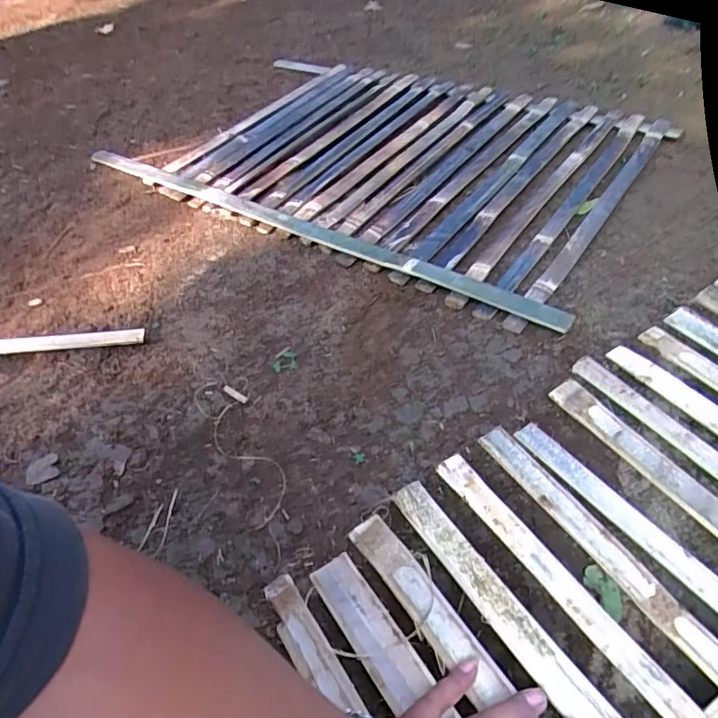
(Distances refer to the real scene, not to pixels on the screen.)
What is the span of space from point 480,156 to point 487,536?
0.730m

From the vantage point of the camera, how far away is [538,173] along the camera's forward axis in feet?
3.094

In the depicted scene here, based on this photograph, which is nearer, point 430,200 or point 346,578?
point 346,578

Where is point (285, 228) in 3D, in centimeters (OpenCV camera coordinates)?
(-12.1, -21.4, 86.6)

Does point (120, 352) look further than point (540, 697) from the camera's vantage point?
Yes

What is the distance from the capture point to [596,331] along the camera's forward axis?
68.4 cm

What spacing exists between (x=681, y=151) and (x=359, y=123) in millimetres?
627

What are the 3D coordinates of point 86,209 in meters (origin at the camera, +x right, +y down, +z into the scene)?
(-0.530, -0.292, 1.027)

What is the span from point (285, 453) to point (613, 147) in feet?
2.752

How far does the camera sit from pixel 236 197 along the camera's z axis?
3.072ft

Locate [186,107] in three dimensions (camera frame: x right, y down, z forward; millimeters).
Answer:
(-420, -611, 1284)

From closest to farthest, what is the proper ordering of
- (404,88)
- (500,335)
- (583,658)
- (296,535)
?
(583,658)
(296,535)
(500,335)
(404,88)

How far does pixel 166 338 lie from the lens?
2.420ft

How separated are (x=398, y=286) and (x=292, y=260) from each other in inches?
7.13

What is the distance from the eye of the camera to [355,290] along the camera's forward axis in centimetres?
77.3

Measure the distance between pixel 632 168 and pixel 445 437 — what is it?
2.189 feet

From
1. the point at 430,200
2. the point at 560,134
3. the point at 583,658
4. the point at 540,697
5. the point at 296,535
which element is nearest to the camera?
the point at 540,697

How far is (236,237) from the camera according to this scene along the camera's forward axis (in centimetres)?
88.9

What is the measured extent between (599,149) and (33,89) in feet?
5.939

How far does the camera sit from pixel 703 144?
1028mm

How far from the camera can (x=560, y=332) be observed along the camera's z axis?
66.1 centimetres

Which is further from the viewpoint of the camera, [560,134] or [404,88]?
[404,88]

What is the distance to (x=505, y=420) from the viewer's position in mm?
597
